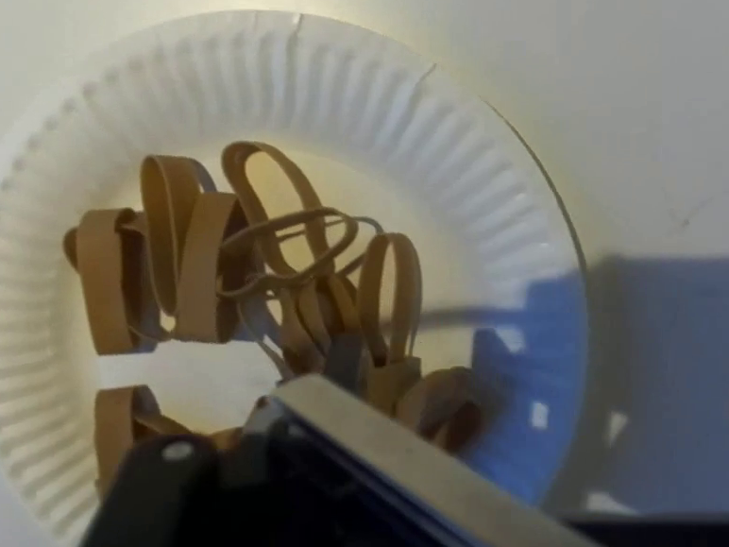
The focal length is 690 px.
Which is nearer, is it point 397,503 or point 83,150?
point 397,503

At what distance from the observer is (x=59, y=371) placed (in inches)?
10.99

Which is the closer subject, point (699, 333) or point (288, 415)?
point (288, 415)

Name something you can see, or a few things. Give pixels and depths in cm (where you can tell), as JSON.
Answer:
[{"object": "plate", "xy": [307, 76], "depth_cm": 24.0}, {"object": "bands", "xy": [204, 269]}]

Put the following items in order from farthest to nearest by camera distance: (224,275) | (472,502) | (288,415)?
(224,275), (288,415), (472,502)

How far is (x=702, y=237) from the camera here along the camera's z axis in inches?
9.43

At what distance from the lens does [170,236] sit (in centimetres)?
25.1

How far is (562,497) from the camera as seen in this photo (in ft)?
0.852

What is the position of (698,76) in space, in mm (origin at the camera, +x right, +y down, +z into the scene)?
(116, -68, 231)

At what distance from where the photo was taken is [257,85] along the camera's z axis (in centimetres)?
24.4

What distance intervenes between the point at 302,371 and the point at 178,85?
0.110 meters

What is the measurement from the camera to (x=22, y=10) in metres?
0.259

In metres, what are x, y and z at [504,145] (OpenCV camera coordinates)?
(0.048, -0.044, 0.234)

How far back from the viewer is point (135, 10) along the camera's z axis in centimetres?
25.6

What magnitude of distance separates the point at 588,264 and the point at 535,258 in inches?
0.91

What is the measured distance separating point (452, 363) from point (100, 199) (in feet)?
0.469

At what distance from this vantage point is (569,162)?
242mm

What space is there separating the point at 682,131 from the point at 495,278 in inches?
3.29
